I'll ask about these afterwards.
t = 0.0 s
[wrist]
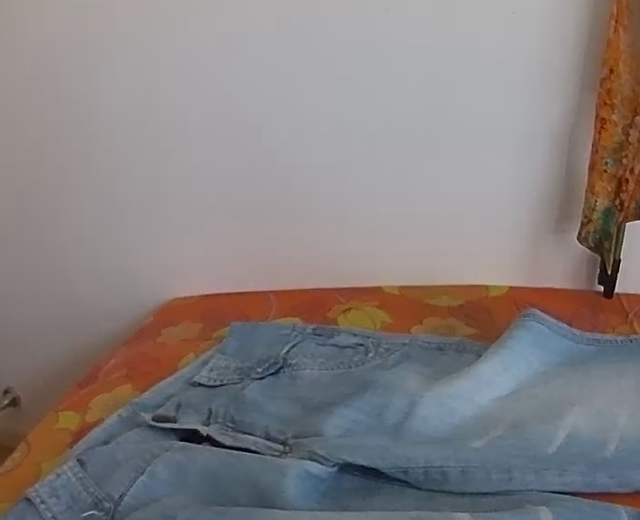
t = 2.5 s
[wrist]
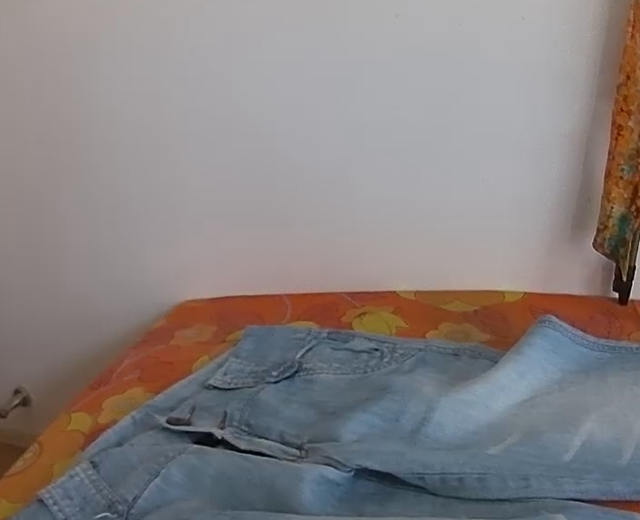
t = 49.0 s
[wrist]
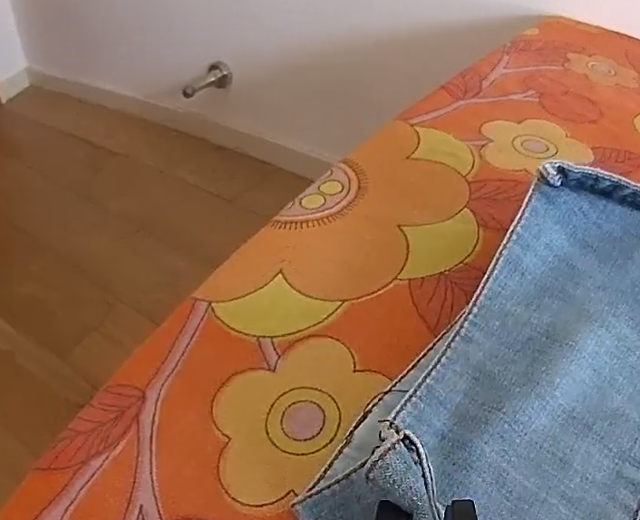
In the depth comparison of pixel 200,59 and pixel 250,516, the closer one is pixel 250,516.
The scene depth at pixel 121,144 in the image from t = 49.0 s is 99.3 centimeters.
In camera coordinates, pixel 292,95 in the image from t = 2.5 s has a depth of 65.6 centimeters.
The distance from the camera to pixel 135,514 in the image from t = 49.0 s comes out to 16.3 centimeters.
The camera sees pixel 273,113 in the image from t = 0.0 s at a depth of 66.6 centimeters.
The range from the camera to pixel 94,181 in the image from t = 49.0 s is 92.3 centimeters.
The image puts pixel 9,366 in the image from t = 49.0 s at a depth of 66.3 centimeters.
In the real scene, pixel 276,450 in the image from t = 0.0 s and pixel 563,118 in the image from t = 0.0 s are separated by 46.1 centimeters, point to point.
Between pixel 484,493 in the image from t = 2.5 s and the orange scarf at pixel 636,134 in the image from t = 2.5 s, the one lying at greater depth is the orange scarf at pixel 636,134 in the image from t = 2.5 s.
